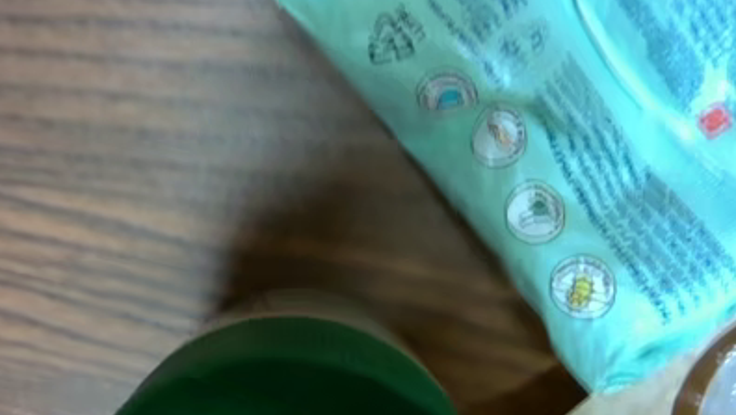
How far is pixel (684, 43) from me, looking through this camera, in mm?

131mm

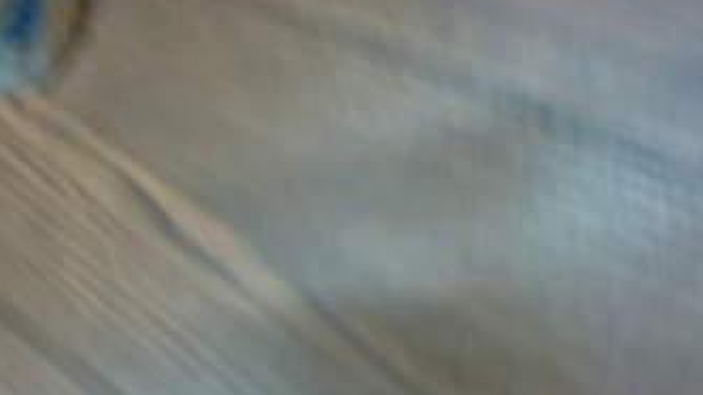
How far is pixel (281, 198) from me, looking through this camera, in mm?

230mm

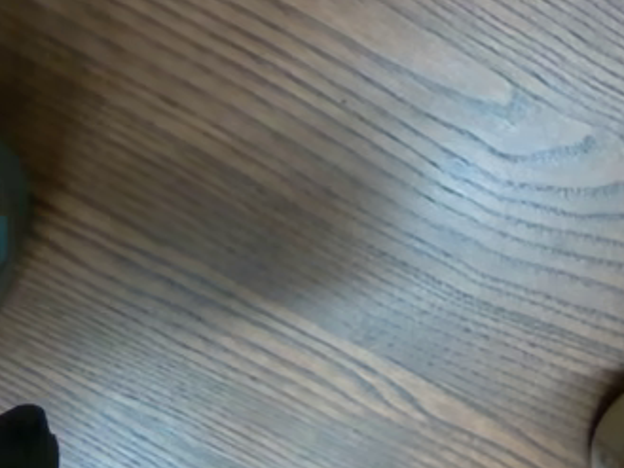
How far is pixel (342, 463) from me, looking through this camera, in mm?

267mm

